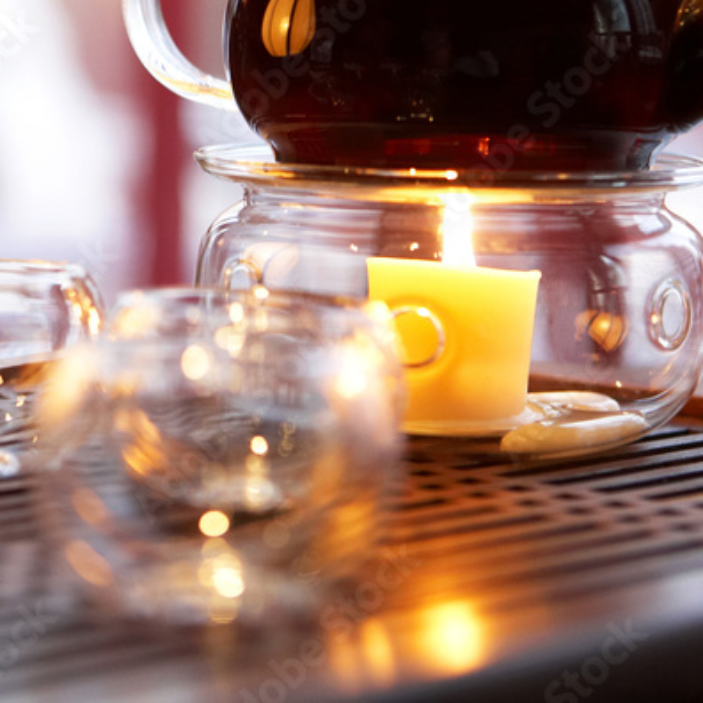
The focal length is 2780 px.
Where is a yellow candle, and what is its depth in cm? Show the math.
Position in the image: (460, 341)
Edges: (426, 261), (494, 430)
Apparent size = √((494 − 426)² + (430 − 261)²) = 182 px
True size ≈ 4.4 cm
Depth = focal length × true size / apparent size = 2780 × 4.4 / 182 = 67.2 cm
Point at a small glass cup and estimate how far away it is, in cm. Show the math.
Position in the image: (226, 451)
Edges: (52, 533), (400, 366)
Apparent size = √((400 − 52)² + (533 − 366)²) = 386 px
True size ≈ 7.5 cm
Depth = focal length × true size / apparent size = 2780 × 7.5 / 386 = 54.0 cm
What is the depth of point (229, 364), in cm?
54.4
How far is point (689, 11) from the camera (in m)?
0.687
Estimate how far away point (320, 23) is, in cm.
68.1
